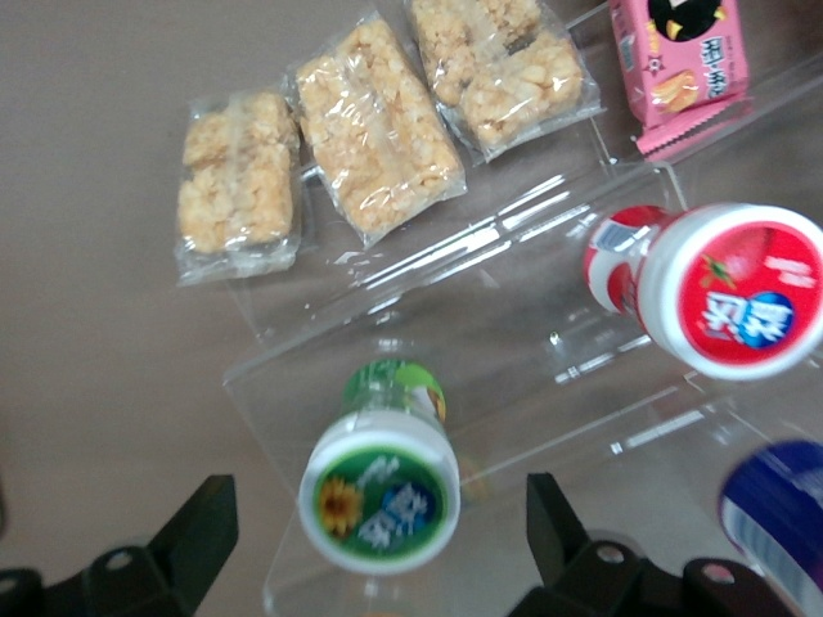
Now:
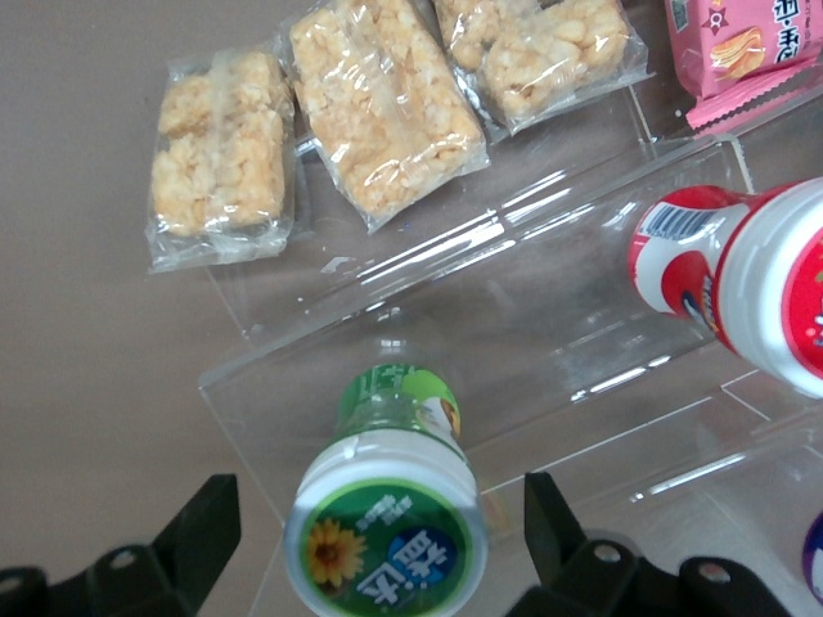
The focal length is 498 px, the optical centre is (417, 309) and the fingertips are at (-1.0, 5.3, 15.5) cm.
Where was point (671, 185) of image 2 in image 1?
[621, 204]
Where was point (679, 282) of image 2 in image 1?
[618, 287]
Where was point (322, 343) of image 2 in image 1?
[327, 343]
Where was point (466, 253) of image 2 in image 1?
[451, 263]
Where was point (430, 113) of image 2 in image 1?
[415, 147]
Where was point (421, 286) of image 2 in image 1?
[412, 292]
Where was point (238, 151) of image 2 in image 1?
[252, 180]
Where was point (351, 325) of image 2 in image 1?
[352, 327]
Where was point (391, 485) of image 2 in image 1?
[383, 450]
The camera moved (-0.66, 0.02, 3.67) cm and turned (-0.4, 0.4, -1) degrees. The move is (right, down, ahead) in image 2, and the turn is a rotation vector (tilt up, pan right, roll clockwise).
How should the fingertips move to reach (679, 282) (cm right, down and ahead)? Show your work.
In image 1: (618, 287)
Lens distortion: small
Corrected for the turn = (618, 287) rotated by (0.4, -0.4, 1) degrees = (614, 287)
Parallax in x = 614 - 679 = -65 px
Pixels from centre = 614 - 417 = 197 px
Depth = (focal length * move right - pixels from centre * move ahead) / parallax = (498 * (-0.66) - 197 * 3.67) / (-65) = (-328.68 - 722.99) / (-65) = -1051.67 / (-65) = 16.2 cm
Right of the camera = (x - centre x) * depth / focal length = (679 - 417) * 16.2 / 498 = 8.5 cm
Down from the camera = (y - centre y) * depth / focal length = (282 - 309) * 16.2 / 498 = -0.9 cm
Offset = (right, down, depth) - fingertips = (8.5, -0.9, 16.2) - (-1.0, 5.3, 15.5) = (9.5, -6.2, 0.7) cm
Between the fingers? no
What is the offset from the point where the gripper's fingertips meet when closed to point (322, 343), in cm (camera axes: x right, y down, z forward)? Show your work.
In image 1: (327, 343)
Lens distortion: small
Corrected for the turn = (327, 343) rotated by (0.4, -0.4, 1) degrees = (323, 338)
Parallax in y = 338 - 343 = -5 px, too small to triangulate
Depth by eye ≈ 22.4 cm
Right of the camera = (x - centre x) * depth / focal length = (322 - 417) * 22.4 / 498 = -4.3 cm
Down from the camera = (y - centre y) * depth / focal length = (343 - 309) * 22.4 / 498 = 1.5 cm
Offset = (right, down, depth) - fingertips = (-4.3, 1.5, 22.4) - (-1.0, 5.3, 15.5) = (-3.3, -3.8, 6.9) cm
Between the fingers? no
